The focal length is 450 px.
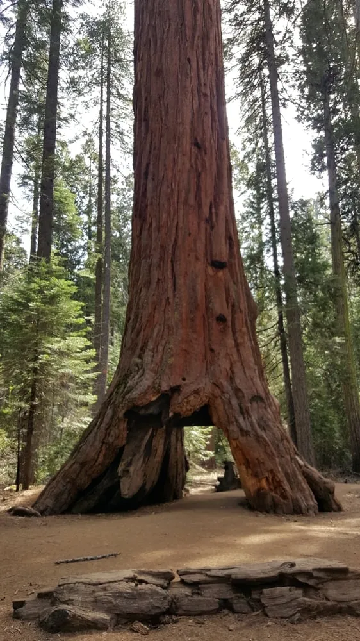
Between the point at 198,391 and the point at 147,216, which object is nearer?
the point at 198,391

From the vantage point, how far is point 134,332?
6.82 metres

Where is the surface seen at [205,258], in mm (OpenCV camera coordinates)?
(399, -960, 6863)

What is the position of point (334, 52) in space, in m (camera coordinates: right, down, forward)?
(5.54, -9.59, 15.98)

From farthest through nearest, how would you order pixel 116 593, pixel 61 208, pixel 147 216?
pixel 61 208
pixel 147 216
pixel 116 593

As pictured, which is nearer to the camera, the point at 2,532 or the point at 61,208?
the point at 2,532

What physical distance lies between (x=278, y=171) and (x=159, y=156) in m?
7.84

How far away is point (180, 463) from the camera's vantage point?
787 cm

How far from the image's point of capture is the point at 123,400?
6.23m

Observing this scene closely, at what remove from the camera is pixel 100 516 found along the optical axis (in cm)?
604

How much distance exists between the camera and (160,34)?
773 centimetres

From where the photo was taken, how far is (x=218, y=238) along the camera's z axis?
22.9 feet

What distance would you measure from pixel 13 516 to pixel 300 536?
3676 mm

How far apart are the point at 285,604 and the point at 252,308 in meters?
5.00

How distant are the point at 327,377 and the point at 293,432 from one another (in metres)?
3.04

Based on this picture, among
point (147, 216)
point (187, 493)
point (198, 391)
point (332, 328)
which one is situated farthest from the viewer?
point (332, 328)

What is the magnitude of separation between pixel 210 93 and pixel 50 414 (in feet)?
24.3

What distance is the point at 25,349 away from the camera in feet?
31.6

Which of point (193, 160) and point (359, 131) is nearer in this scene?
point (193, 160)

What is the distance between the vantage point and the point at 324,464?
1545 cm

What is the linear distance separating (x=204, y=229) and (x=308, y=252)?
930 cm

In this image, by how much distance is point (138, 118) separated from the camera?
25.6ft

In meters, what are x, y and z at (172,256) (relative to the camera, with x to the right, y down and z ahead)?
(-0.11, -0.98, 6.86)
